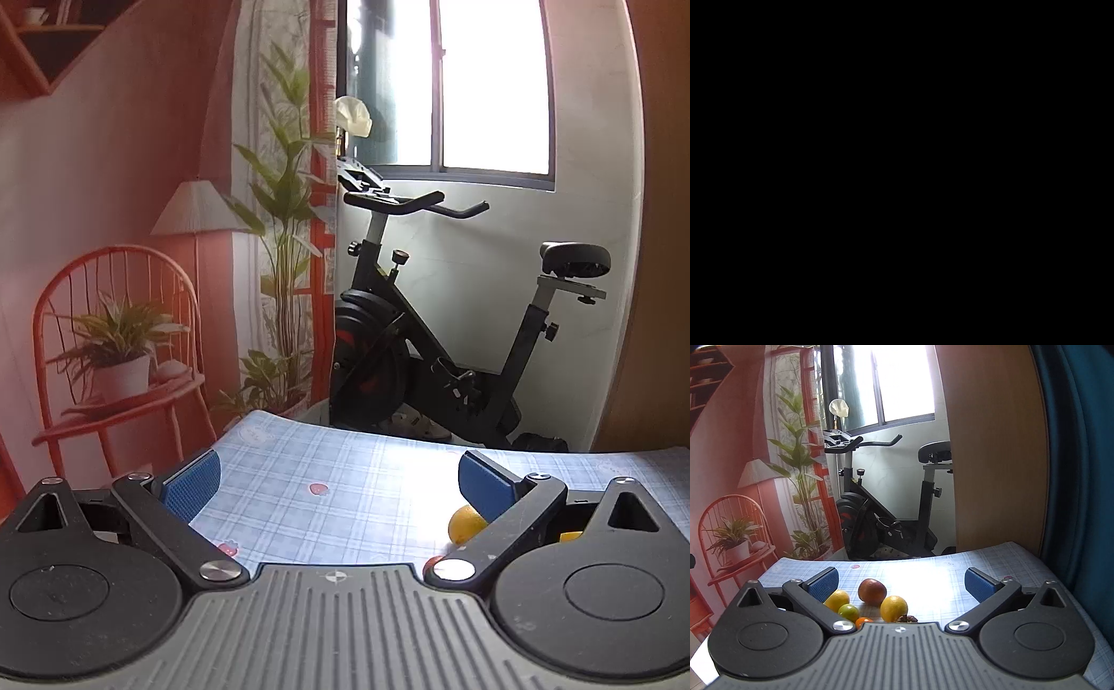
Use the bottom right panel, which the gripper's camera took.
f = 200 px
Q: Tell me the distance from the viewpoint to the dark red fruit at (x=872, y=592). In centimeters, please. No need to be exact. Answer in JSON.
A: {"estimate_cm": 44}
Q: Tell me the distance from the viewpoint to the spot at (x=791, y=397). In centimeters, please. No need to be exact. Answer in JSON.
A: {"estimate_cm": 92}
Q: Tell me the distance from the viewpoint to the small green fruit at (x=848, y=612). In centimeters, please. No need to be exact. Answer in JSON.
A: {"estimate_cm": 38}
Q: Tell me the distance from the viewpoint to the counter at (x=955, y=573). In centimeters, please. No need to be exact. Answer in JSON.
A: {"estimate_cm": 53}
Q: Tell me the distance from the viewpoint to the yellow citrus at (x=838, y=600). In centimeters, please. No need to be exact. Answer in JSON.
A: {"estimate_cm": 42}
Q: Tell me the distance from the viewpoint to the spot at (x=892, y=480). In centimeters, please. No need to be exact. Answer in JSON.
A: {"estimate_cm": 154}
